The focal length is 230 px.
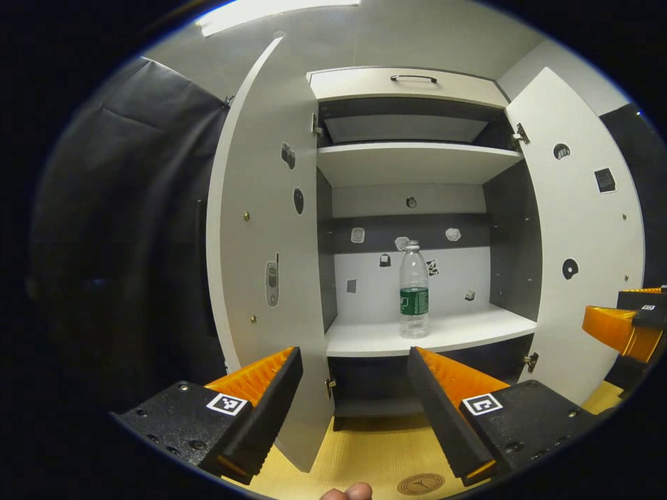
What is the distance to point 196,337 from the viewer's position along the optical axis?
0.586 metres

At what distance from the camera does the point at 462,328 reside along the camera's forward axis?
16.06 inches

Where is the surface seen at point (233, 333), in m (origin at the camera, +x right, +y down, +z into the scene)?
(-0.071, 0.065, 0.134)

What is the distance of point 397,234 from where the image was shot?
2.043 ft

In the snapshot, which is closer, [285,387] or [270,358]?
[285,387]

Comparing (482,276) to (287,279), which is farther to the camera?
(482,276)

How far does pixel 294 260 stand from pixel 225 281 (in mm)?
144

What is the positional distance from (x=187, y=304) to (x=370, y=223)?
2.130 ft

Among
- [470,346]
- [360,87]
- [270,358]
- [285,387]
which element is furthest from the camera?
[360,87]

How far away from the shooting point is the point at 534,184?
30.9cm

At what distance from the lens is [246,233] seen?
0.171 metres

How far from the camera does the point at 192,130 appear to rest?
22.34 inches

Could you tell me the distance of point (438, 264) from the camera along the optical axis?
0.601 meters

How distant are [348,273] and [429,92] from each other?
0.600m

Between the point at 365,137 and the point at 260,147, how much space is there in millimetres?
536

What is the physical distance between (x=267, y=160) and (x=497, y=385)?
0.902 feet

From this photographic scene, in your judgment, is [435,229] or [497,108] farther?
[435,229]

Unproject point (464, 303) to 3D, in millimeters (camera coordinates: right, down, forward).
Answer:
(402, 189, 584)

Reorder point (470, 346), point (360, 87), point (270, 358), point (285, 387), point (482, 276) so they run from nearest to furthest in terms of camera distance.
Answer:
point (285, 387)
point (270, 358)
point (470, 346)
point (360, 87)
point (482, 276)

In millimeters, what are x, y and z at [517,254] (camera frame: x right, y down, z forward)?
(457, 12, 414)

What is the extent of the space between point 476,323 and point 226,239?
534 millimetres

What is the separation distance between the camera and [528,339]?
0.316 metres

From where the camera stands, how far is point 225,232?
14.3 cm
